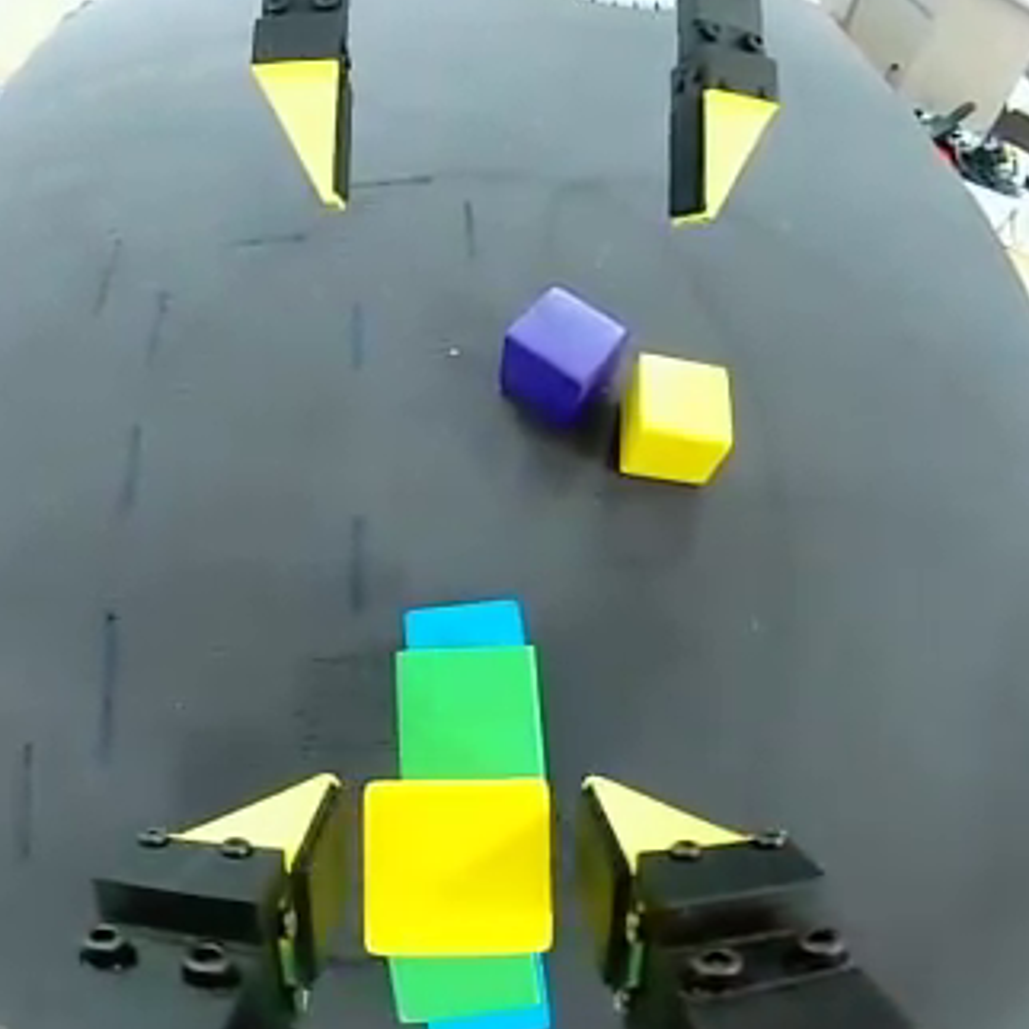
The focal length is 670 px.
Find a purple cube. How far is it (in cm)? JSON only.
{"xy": [560, 356], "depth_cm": 20.7}
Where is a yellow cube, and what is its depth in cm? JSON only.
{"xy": [679, 404], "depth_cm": 20.0}
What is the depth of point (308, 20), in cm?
12.1
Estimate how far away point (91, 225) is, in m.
0.27
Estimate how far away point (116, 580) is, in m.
0.21
